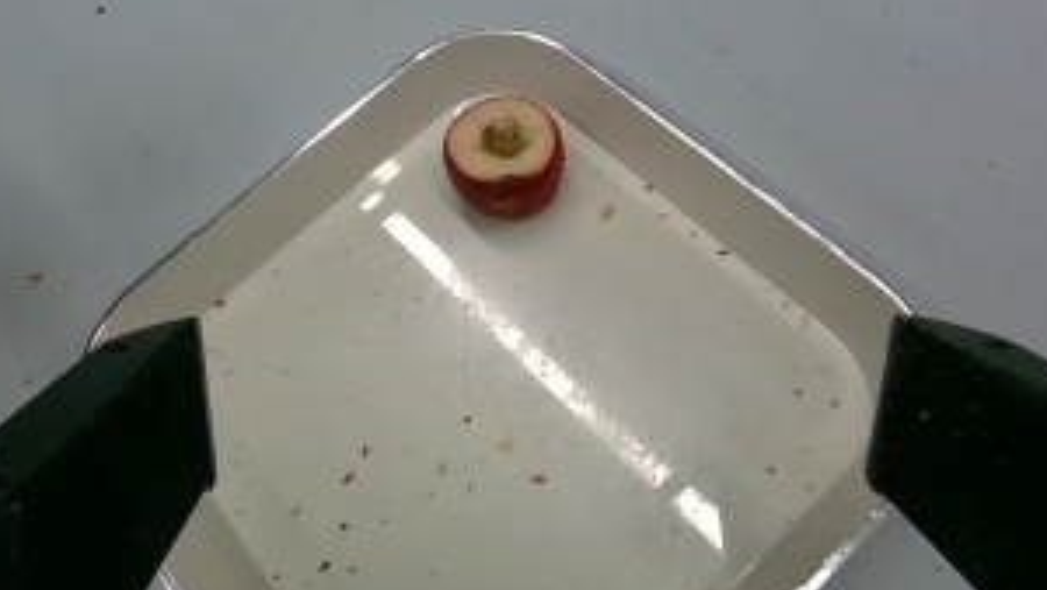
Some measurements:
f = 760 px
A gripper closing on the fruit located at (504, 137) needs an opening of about 2.8cm.
